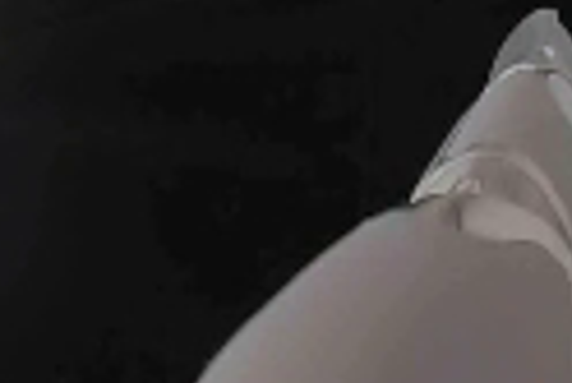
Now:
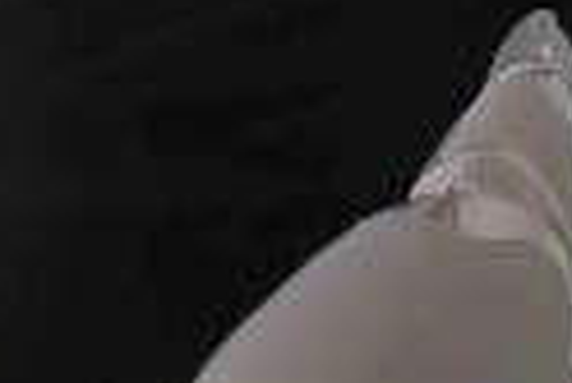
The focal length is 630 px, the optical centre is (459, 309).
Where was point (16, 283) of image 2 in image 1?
[25, 224]
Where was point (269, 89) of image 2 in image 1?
[288, 57]
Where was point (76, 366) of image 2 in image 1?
[80, 313]
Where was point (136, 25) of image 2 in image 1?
out of view
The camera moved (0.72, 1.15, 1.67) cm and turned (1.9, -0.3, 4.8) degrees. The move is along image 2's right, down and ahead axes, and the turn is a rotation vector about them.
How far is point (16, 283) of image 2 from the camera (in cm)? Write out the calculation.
Same point in image 1: (25, 224)
Lens distortion: too large to triangulate
Depth ≈ 88.4 cm
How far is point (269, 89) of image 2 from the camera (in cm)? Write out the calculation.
Same point in image 1: (288, 57)
Lens distortion: too large to triangulate
Depth ≈ 94.6 cm
